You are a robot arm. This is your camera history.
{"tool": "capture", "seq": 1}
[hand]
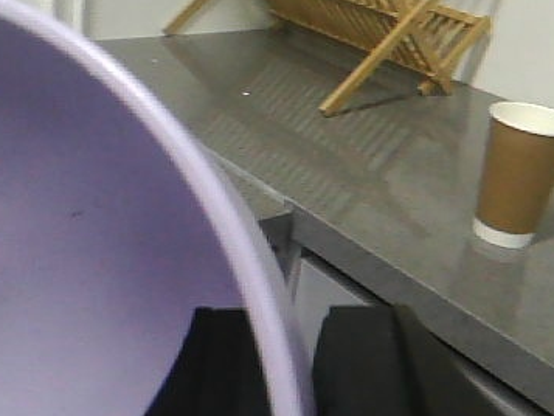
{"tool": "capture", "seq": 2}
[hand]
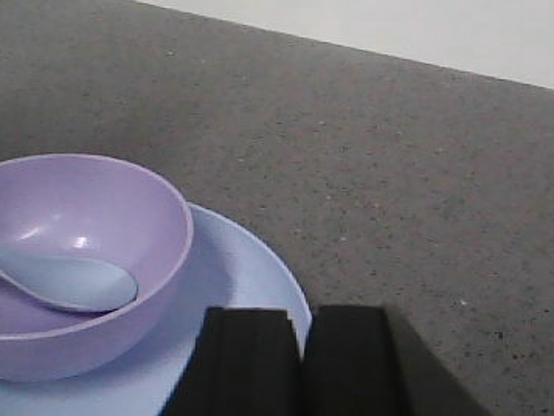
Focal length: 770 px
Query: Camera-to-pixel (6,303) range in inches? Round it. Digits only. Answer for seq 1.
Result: 6
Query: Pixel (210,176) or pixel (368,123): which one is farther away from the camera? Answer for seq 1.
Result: pixel (368,123)
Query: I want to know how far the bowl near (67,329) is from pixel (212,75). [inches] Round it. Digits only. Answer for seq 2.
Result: 14
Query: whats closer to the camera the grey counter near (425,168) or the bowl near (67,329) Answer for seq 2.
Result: bowl
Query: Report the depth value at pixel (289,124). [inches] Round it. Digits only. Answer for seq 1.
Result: 40
